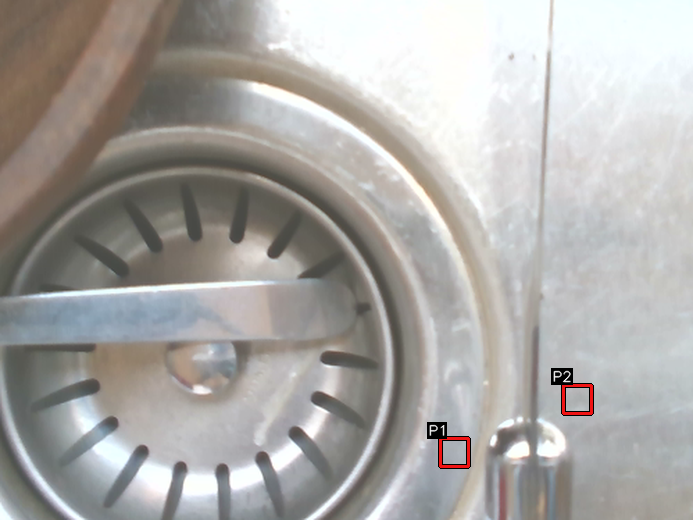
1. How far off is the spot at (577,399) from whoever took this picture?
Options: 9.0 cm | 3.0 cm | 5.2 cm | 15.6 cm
15.6 cm
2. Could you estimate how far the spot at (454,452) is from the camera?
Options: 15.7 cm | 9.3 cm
15.7 cm
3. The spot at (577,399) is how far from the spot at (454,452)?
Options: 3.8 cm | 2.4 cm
2.4 cm
